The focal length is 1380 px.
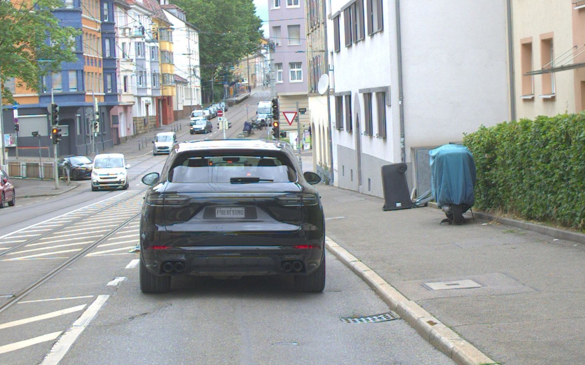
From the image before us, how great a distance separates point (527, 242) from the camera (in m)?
19.1

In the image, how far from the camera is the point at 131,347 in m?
10.9

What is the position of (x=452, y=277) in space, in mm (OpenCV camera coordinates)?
(1764, 1035, 15186)

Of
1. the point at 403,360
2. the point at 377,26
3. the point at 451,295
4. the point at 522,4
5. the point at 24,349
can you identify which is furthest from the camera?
the point at 377,26

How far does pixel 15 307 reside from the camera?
14503 millimetres

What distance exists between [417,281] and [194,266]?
8.52 ft

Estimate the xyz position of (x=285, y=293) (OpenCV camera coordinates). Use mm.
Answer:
(-75, 1166, 14588)

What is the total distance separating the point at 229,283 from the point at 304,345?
3.34 metres

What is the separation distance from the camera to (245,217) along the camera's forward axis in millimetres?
13694

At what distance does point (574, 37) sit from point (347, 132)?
89.5 feet

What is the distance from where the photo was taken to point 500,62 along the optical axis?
35.4m

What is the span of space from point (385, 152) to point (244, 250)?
88.1 ft

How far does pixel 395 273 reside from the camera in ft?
53.3

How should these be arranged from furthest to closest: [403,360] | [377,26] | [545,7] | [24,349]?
[377,26] > [545,7] > [24,349] > [403,360]

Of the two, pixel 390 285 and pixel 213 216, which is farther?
pixel 390 285

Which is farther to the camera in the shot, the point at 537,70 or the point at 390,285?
the point at 537,70

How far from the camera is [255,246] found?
13586 mm

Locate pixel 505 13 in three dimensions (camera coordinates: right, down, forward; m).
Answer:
(5.42, -4.28, 35.31)

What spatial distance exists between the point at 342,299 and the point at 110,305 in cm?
243

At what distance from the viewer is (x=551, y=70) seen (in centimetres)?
3205

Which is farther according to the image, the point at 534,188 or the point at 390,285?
the point at 534,188

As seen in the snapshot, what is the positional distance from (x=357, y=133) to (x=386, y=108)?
1008 centimetres

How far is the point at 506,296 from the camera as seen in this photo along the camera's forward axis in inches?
513
